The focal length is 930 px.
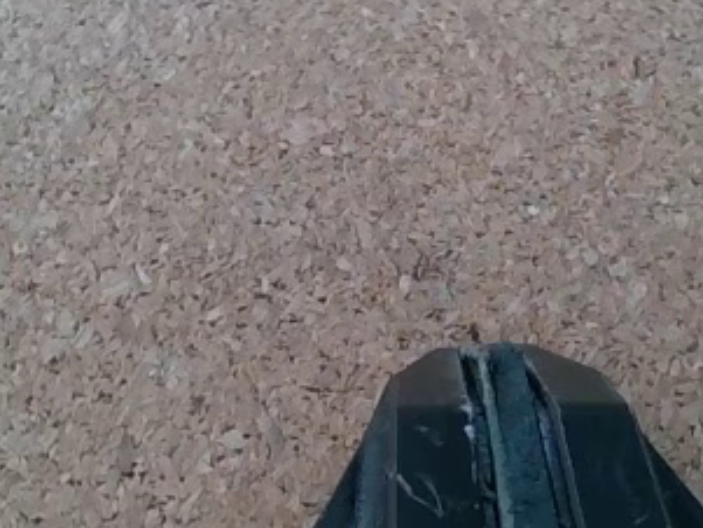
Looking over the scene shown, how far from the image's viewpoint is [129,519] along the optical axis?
10.4 centimetres

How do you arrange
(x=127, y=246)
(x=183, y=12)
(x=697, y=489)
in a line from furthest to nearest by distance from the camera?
(x=183, y=12) > (x=127, y=246) > (x=697, y=489)

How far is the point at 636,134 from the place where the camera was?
0.422 feet

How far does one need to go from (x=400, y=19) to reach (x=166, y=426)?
7.4cm

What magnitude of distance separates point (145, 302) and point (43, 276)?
0.015 m

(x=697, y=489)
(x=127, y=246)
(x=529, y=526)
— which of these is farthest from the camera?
(x=127, y=246)

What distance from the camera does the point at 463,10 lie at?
146 mm

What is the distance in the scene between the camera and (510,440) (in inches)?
2.93

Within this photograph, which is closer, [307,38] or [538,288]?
[538,288]

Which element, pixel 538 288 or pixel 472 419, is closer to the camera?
pixel 472 419

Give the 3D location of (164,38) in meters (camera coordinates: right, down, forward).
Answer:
(-0.029, -0.035, 0.148)

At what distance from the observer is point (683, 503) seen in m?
0.071

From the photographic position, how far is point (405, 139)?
0.132 metres

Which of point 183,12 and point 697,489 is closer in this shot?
point 697,489

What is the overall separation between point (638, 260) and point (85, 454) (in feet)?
0.237

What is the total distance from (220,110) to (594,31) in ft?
0.189

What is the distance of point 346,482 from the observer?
0.090 meters

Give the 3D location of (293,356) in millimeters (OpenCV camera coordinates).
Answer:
(-7, 11, 114)

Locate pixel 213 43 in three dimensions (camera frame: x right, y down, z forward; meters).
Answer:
(-0.021, -0.034, 0.147)

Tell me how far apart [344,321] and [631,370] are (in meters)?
0.036

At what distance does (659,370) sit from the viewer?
0.355ft

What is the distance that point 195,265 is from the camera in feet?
0.405
